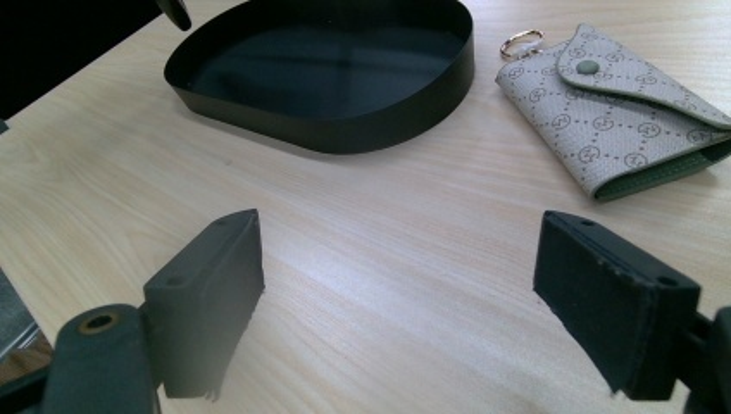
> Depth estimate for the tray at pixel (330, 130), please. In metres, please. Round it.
0.23 metres
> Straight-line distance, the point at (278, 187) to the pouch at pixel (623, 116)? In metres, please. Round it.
0.19 metres
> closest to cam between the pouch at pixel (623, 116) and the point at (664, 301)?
the point at (664, 301)
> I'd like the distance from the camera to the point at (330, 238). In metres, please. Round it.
0.21 metres
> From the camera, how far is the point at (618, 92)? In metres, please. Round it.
0.18 metres
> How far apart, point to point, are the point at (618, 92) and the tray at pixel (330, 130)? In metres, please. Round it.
0.15 metres
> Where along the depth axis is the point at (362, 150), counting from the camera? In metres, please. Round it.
0.24 metres
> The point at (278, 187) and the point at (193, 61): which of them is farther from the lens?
the point at (193, 61)
